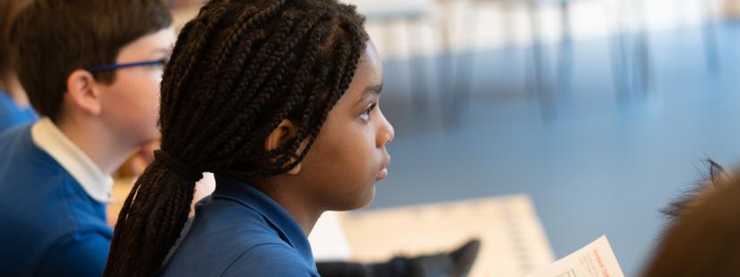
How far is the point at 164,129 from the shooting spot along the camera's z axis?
1.09 metres

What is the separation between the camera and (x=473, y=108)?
527 centimetres

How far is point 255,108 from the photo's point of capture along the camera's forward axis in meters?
1.02

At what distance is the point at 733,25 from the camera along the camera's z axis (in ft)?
24.0

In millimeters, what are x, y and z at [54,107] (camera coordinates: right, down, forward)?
(-472, -47, 1603)

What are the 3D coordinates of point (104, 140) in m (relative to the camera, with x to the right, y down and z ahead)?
(-0.39, 0.00, 1.58)

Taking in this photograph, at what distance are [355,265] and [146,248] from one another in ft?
3.67

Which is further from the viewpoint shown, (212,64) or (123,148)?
(123,148)

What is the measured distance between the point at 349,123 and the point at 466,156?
3245 millimetres

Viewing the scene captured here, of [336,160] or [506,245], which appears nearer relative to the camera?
[336,160]

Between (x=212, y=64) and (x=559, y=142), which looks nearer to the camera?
(x=212, y=64)

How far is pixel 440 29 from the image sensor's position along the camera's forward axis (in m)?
7.01

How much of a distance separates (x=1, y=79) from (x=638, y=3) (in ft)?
14.5

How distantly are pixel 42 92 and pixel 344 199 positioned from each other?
2.28 feet

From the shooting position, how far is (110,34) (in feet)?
5.20

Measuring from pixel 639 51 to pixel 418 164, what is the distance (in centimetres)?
265

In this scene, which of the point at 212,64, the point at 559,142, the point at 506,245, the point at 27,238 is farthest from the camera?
the point at 559,142

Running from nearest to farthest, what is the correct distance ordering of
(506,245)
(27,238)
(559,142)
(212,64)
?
(212,64), (27,238), (506,245), (559,142)

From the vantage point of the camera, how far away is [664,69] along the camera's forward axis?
5.85 meters

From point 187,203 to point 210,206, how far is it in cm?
4

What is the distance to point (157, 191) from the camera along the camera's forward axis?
1.09 meters

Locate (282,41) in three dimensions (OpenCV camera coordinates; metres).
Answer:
(-0.08, -0.09, 1.03)

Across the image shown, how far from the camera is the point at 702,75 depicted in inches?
217
